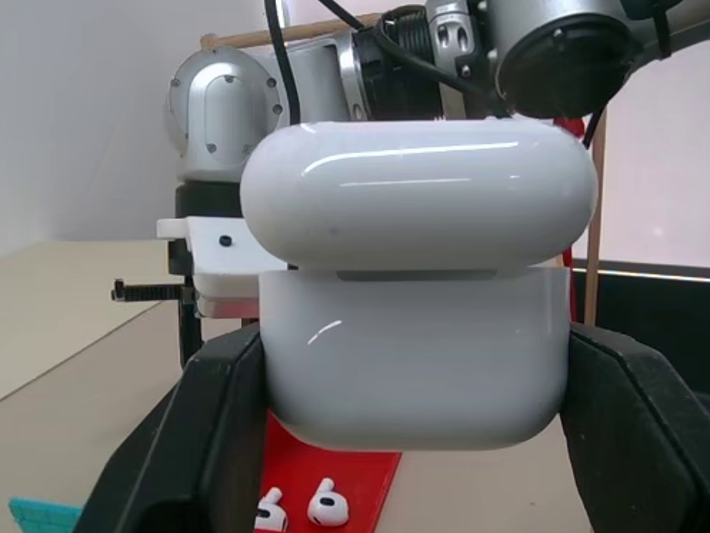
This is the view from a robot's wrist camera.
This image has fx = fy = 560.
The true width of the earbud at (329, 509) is 15 mm.
